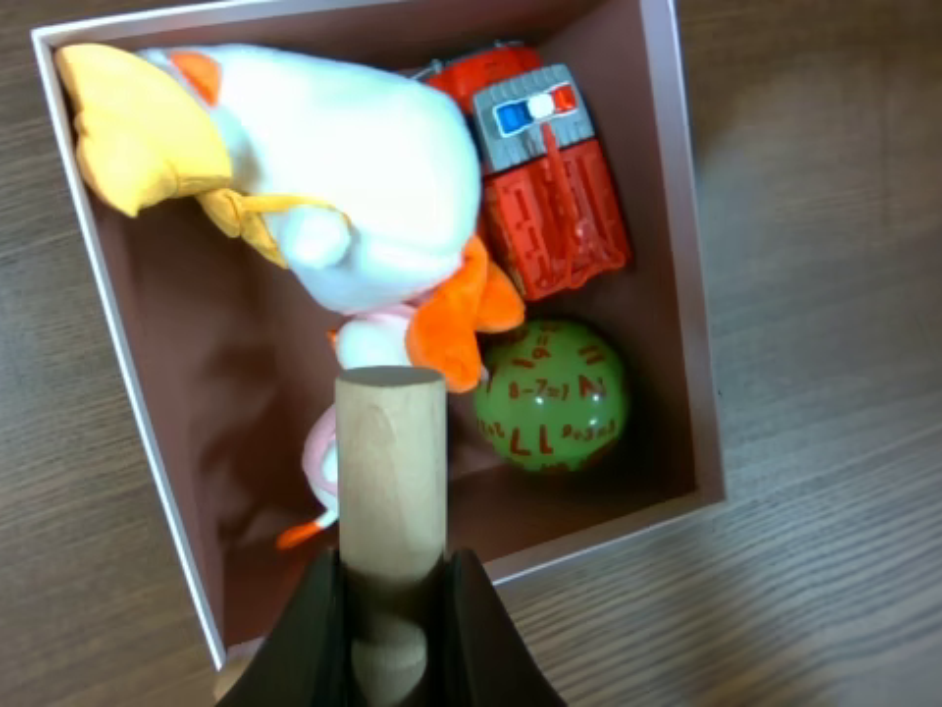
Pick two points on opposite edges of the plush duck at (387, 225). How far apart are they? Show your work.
Real size: about 15.2 cm
Edge pixels: (140, 55), (521, 318)
Size in pixels = sqrt((521 - 140)^2 + (318 - 55)^2) = 463 px
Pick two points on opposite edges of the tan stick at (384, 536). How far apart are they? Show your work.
Real size: about 1.4 cm
Edge pixels: (339, 538), (443, 535)
Size in pixels = sqrt((443 - 339)^2 + (538 - 535)^2) = 104 px
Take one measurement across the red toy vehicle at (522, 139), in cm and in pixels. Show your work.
Real size: about 9.5 cm
Edge pixels: (487, 52), (581, 283)
Size in pixels = sqrt((581 - 487)^2 + (283 - 52)^2) = 249 px
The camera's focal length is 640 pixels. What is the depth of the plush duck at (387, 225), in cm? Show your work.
Depth = focal length * real size / size in pixels = 640 * 15.2 / 463 = 21.0 cm
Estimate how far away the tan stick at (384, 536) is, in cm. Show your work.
Depth = focal length * real size / size in pixels = 640 * 1.4 / 104 = 8.6 cm
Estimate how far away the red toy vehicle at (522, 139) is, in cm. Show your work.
Depth = focal length * real size / size in pixels = 640 * 9.5 / 249 = 24.4 cm
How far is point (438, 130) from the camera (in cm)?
20.3
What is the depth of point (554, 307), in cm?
28.5
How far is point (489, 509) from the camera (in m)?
0.26
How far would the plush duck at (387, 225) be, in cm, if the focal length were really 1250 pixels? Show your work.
Depth = focal length * real size / size in pixels = 1250 * 15.2 / 463 = 41.0 cm
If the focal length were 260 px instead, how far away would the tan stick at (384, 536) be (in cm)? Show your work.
Depth = focal length * real size / size in pixels = 260 * 1.4 / 104 = 3.5 cm
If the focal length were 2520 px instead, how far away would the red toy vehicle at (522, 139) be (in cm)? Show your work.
Depth = focal length * real size / size in pixels = 2520 * 9.5 / 249 = 96.1 cm
